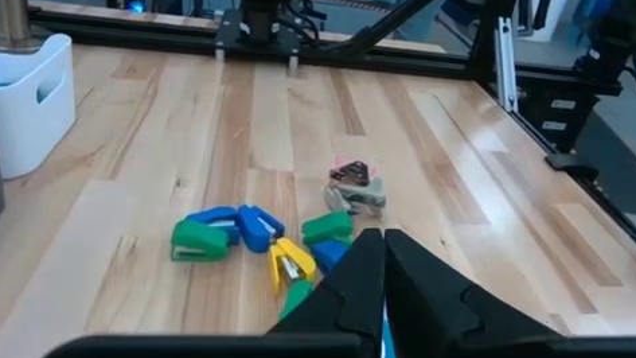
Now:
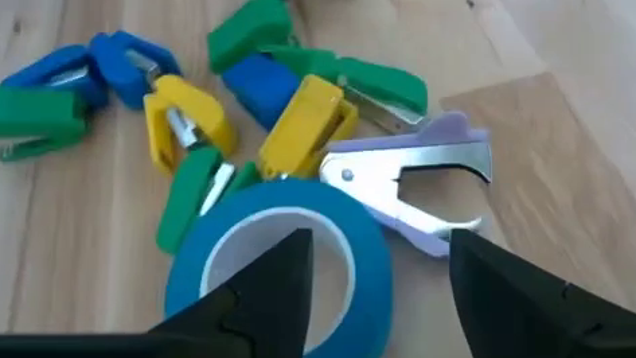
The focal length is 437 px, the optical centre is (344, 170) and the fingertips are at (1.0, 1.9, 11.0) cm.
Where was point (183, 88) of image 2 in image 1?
[293, 247]
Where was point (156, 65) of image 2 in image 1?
[274, 230]
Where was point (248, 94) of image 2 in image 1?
[323, 259]
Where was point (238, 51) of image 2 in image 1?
[323, 236]
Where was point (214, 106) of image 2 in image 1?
[311, 261]
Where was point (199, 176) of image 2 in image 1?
[301, 294]
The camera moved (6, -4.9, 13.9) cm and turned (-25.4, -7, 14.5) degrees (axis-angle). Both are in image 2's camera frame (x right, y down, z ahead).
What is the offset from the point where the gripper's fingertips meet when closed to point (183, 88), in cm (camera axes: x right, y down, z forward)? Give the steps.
In image 1: (293, 247)
Lens distortion: small
Corrected for the turn = (293, 247) rotated by (25.4, 7, -14.5) degrees = (343, 55)
Disparity in x = 343 - 183 = 160 px
Pixels from centre = 343 - 344 = -1 px
Depth = (focal length × move right - pixels from centre × move ahead) / disparity = (437 × 6 - (-1) × 13.9) / 160 = (2622 - (-13.9)) / 160 = 2635.9 / 160 = 16.5 cm
Right of the camera = (x - centre x) × depth / focal length = (183 - 344) × 16.5 / 437 = -6.1 cm
Down from the camera = (y - centre y) × depth / focal length = (88 - 170) × 16.5 / 437 = -3.1 cm
Offset = (right, down, depth) - fingertips = (-6.1, -3.1, 16.5) - (1.0, 1.9, 11.0) = (-7.1, -5.0, 5.5) cm
Is that point where the fingertips would close? no
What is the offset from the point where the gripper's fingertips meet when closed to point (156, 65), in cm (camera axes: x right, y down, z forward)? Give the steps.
In image 1: (274, 230)
Lens distortion: small
Corrected for the turn = (274, 230) rotated by (25.4, 7, -14.5) degrees = (319, 43)
Disparity in x = 319 - 156 = 163 px
Pixels from centre = 319 - 344 = -25 px
Depth = (focal length × move right - pixels from centre × move ahead) / disparity = (437 × 6 - (-25) × 13.9) / 163 = (2622 - (-347.5)) / 163 = 2969.5 / 163 = 18.2 cm
Right of the camera = (x - centre x) × depth / focal length = (156 - 344) × 18.2 / 437 = -7.8 cm
Down from the camera = (y - centre y) × depth / focal length = (65 - 170) × 18.2 / 437 = -4.4 cm
Offset = (right, down, depth) - fingertips = (-7.8, -4.4, 18.2) - (1.0, 1.9, 11.0) = (-8.8, -6.3, 7.2) cm
Is that point where the fingertips would close? no
